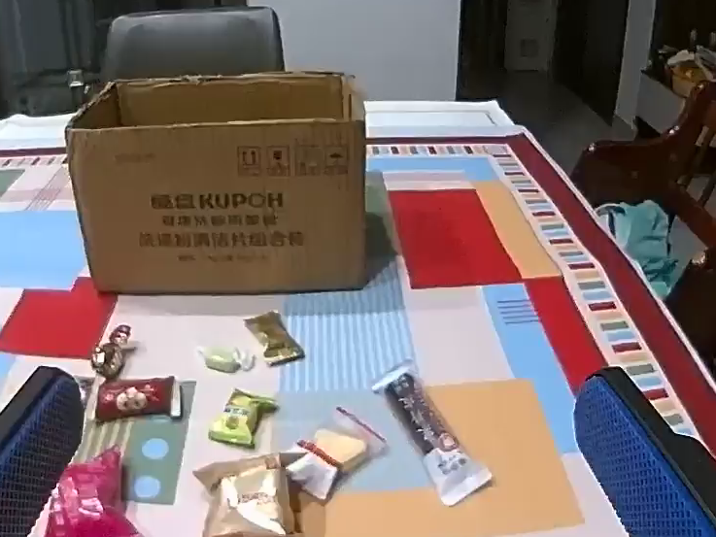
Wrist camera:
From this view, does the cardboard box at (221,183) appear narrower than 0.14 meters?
no
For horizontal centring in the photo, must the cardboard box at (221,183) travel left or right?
right
